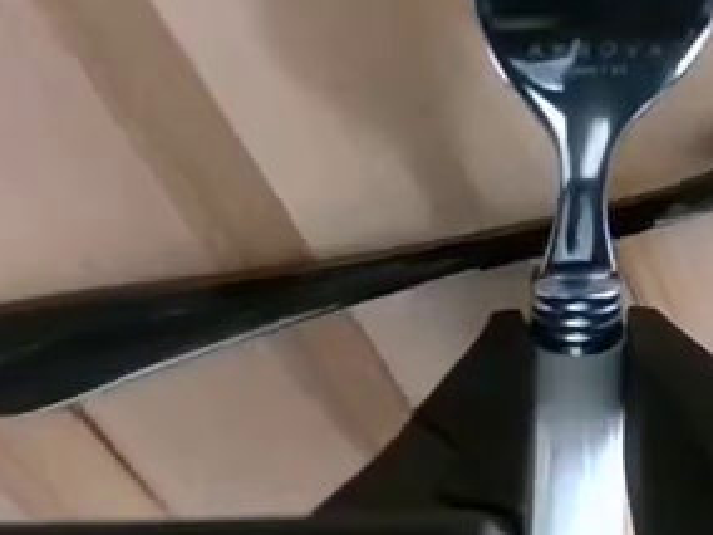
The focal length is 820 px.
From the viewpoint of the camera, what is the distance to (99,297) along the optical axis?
118 mm

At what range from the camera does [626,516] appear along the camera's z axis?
0.343 ft

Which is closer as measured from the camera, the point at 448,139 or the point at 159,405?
the point at 448,139

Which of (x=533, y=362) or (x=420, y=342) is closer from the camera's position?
(x=533, y=362)

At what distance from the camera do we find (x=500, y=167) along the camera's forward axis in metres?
0.10

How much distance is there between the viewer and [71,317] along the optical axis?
0.12 meters

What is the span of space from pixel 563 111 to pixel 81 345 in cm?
7.3

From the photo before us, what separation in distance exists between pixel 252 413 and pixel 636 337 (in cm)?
6.0

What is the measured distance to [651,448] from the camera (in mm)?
80

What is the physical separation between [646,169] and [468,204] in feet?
0.08

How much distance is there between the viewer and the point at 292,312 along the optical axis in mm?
112

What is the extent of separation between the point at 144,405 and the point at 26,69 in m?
0.05

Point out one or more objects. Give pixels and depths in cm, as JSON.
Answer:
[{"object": "all-dark fork", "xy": [305, 290], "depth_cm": 11.0}]

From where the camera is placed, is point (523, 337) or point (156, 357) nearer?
point (523, 337)

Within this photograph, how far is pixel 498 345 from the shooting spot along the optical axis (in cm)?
9.1

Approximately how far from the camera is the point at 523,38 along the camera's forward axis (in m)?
0.08

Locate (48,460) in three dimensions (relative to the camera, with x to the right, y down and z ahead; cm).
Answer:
(-4.6, 2.9, 13.7)

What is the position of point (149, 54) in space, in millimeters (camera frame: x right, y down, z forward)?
(-24, -26, 100)
